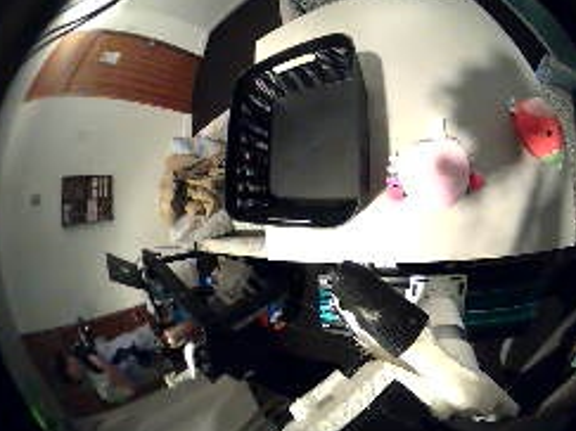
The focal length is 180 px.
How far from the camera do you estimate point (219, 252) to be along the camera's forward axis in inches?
37.74

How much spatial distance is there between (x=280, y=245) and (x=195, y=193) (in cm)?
67.9

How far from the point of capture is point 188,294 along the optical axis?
798 mm

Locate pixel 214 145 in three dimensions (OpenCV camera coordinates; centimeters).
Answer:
(-48.3, -46.0, 110.1)

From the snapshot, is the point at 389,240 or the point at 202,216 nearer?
the point at 389,240

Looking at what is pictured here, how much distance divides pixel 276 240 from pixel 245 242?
0.39 metres

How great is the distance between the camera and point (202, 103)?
2.25 metres

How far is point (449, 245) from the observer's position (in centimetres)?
25.4

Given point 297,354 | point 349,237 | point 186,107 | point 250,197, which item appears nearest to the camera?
point 349,237

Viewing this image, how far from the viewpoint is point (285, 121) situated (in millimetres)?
453

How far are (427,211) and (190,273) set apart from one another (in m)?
2.77

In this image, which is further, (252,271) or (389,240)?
(252,271)

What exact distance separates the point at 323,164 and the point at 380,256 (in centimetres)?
23.8

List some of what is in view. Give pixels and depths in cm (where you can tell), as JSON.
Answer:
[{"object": "orange-red toy", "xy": [539, 126]}, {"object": "black slatted container", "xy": [306, 133], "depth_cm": 41.9}]

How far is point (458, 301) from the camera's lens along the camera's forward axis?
247 millimetres

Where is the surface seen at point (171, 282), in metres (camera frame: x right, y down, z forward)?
(-0.648, 0.360, 0.853)

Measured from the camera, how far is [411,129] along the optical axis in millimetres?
289

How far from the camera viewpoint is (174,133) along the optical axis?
2.25m
